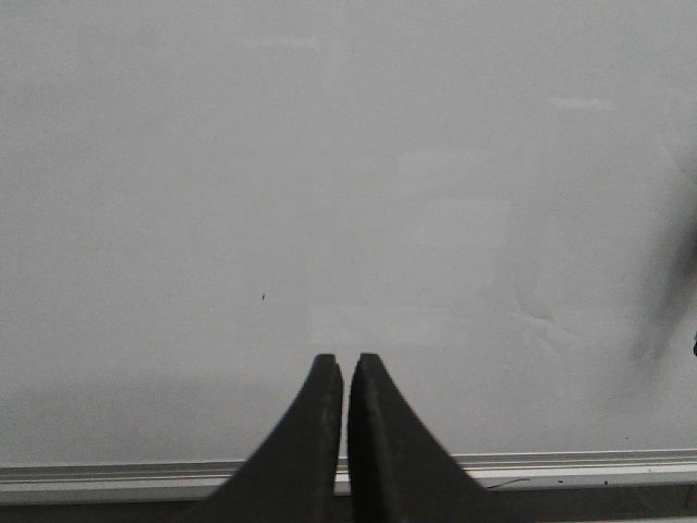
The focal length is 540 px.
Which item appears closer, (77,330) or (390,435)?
(390,435)

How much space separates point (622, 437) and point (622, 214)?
0.174 metres

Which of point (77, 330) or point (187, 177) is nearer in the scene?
point (187, 177)

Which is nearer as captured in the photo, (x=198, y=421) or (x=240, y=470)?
(x=240, y=470)

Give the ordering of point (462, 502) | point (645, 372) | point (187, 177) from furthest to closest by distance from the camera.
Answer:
point (645, 372)
point (187, 177)
point (462, 502)

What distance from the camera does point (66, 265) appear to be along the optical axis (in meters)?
0.293

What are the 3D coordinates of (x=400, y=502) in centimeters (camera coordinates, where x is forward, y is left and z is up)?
(6.5, -0.6, -3.1)

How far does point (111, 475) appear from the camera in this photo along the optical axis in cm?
35.2

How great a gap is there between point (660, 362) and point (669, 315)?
3.7 cm

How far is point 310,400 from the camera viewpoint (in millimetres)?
92

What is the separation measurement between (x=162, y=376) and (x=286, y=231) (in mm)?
124

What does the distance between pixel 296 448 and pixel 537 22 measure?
0.805 feet

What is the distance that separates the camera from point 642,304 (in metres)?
0.329

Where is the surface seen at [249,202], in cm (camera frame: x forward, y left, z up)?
(28.6, 5.3, 2.0)

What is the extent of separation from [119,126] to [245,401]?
0.182m

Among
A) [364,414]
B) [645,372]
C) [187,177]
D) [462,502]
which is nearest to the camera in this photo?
[462,502]

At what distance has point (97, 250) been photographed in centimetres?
29.1

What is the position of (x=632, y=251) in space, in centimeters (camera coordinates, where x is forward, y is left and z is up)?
(31.2, -16.3, -0.6)

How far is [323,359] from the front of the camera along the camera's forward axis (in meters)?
0.110

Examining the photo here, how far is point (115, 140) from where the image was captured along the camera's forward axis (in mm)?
267

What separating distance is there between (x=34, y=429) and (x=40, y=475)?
0.111ft

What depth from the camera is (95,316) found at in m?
0.308

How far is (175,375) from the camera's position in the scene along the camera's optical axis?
1.083ft
